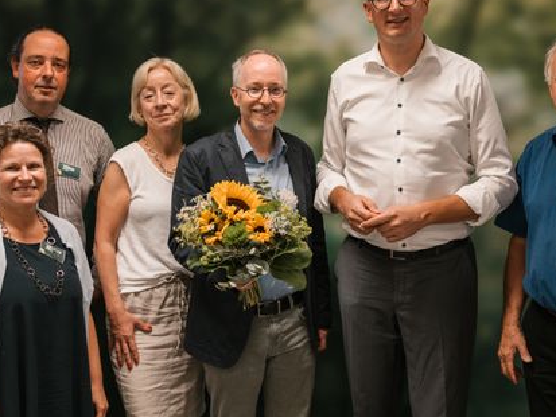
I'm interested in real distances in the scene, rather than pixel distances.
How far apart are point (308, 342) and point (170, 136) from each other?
3.79ft

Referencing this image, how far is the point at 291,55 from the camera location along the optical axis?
4.02 metres

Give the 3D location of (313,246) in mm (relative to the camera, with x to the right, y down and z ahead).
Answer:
(157, 171, 3217)

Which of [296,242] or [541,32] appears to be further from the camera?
[541,32]

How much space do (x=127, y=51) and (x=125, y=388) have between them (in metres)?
1.93

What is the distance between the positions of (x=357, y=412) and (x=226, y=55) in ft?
7.04

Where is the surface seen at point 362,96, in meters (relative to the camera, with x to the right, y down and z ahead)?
(0.36, -0.47, 3.01)

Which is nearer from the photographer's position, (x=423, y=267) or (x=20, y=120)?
(x=423, y=267)

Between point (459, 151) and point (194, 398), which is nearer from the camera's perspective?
point (459, 151)

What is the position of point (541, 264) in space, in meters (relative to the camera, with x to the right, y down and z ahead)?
(0.96, 0.20, 2.58)

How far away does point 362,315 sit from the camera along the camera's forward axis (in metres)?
2.93

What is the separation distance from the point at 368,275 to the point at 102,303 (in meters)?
1.78

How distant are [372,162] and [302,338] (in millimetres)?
821

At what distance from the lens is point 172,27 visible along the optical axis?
164 inches

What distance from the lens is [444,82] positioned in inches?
114

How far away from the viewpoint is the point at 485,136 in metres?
2.85

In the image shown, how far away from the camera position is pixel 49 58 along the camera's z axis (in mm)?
3454

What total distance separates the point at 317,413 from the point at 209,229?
70.8 inches

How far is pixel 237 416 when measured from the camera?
3081 millimetres

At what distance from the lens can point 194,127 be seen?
4.16m

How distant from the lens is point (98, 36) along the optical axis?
4225 mm
